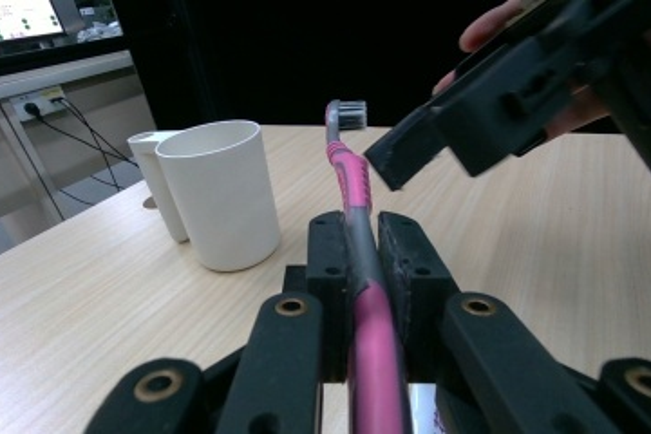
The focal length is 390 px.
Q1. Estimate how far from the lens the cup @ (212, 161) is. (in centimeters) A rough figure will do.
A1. Around 25 cm.

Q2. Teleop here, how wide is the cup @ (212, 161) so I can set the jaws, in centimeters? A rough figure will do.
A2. 7 cm or so.

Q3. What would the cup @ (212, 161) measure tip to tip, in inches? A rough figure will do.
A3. close to 5 in

